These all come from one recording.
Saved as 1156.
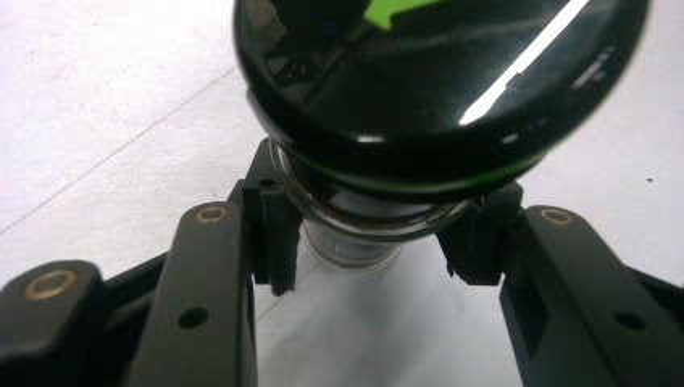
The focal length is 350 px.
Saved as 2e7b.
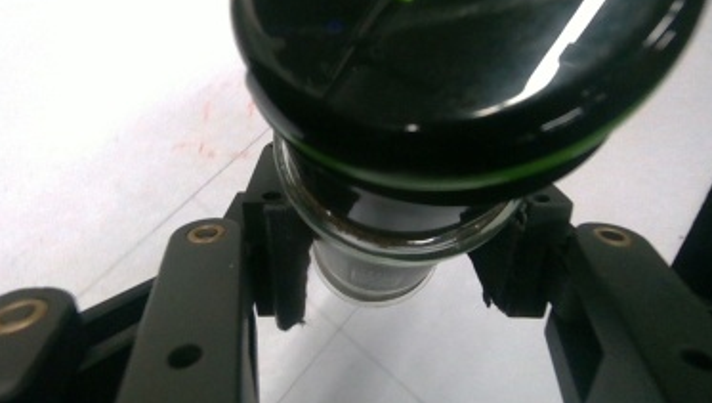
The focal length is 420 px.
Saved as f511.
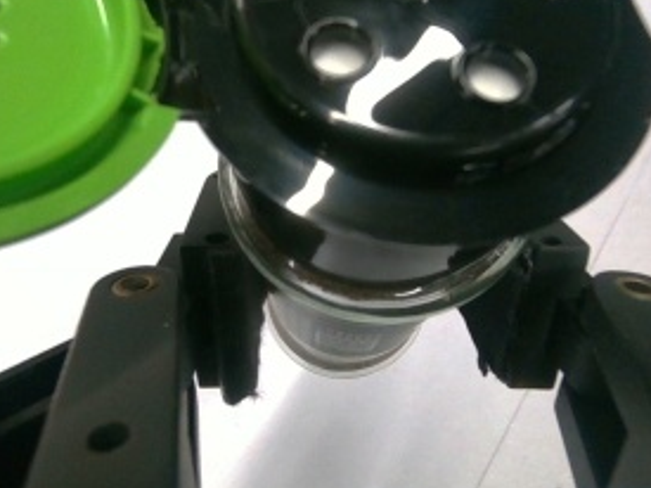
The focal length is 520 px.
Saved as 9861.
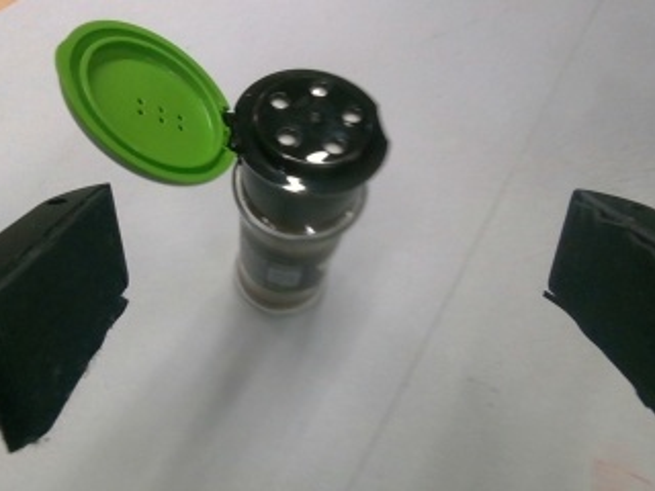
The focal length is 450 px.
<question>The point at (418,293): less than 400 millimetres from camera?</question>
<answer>yes</answer>
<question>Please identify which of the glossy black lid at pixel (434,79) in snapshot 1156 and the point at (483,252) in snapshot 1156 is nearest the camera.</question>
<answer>the glossy black lid at pixel (434,79) in snapshot 1156</answer>
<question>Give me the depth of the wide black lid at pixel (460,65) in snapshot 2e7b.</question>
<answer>about 54 millimetres</answer>
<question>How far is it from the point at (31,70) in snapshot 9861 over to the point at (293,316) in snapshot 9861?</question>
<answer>about 194 millimetres</answer>
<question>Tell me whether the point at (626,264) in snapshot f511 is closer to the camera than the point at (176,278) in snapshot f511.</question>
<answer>no</answer>
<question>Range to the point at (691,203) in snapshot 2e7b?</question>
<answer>about 221 millimetres</answer>
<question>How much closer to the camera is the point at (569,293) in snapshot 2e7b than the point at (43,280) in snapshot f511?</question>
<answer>125 millimetres</answer>
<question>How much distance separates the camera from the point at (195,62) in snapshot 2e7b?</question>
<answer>about 221 millimetres</answer>
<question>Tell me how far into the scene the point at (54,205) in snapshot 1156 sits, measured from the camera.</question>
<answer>about 138 millimetres</answer>
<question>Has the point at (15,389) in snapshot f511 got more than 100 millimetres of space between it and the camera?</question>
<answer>no</answer>
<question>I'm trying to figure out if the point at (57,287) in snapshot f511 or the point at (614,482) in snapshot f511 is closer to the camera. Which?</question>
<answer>the point at (614,482) in snapshot f511</answer>
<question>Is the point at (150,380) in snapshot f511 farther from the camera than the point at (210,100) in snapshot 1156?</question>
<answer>no</answer>
